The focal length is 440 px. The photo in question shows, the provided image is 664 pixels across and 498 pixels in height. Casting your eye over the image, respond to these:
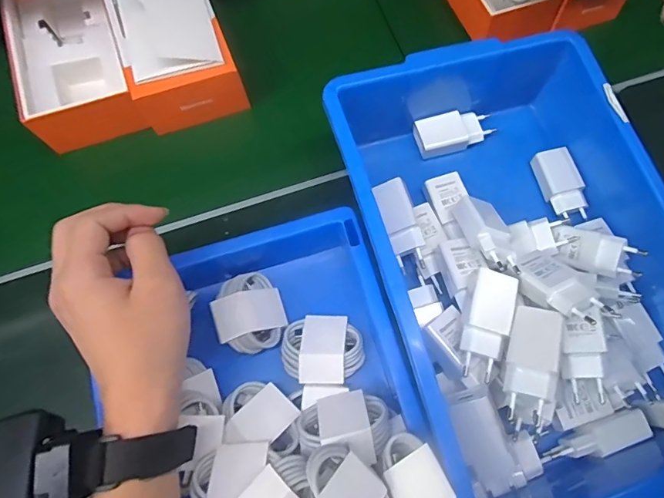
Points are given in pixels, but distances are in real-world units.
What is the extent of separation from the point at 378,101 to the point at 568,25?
0.965ft

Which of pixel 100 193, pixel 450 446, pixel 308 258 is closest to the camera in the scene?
pixel 450 446

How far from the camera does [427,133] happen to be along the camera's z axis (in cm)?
42.3

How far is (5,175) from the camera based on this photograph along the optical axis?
50.6 cm

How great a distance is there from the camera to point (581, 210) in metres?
0.40

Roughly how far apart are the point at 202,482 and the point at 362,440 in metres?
0.11

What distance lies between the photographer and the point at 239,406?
35.3 centimetres

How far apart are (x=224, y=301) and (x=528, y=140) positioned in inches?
13.36

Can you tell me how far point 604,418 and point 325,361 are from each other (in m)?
0.23

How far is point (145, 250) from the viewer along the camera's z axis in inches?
11.66

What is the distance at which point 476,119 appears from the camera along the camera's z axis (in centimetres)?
43.2

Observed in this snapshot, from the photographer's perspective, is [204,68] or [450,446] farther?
[204,68]

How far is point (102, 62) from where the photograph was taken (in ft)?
1.58

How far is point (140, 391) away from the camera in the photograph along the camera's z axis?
0.925 ft

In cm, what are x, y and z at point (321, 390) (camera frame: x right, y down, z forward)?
(-0.5, 10.9, 35.2)

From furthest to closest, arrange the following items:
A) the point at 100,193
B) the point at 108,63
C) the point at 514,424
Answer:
the point at 100,193
the point at 108,63
the point at 514,424

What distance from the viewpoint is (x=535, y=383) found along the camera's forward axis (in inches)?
11.58

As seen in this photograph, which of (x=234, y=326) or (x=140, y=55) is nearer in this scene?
(x=234, y=326)

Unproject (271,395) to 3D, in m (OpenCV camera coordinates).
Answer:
(-0.042, 0.111, 0.353)

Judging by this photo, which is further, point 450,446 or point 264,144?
point 264,144

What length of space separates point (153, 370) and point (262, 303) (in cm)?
11.7

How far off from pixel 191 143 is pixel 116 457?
14.67 inches

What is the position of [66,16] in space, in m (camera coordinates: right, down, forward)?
(-0.274, -0.248, 0.514)
